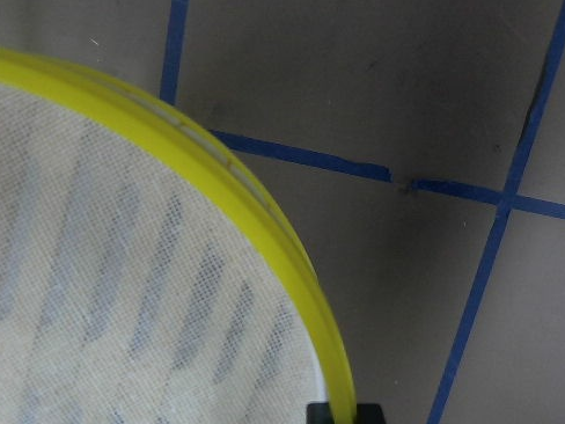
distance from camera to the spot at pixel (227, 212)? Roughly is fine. about 13 cm
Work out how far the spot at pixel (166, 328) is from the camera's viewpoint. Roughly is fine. about 17 cm
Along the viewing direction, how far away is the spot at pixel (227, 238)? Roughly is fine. about 16 cm
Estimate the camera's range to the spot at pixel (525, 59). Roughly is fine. about 34 cm
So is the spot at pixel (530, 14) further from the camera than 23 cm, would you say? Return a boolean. true
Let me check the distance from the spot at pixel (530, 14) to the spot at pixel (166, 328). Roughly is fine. about 30 cm
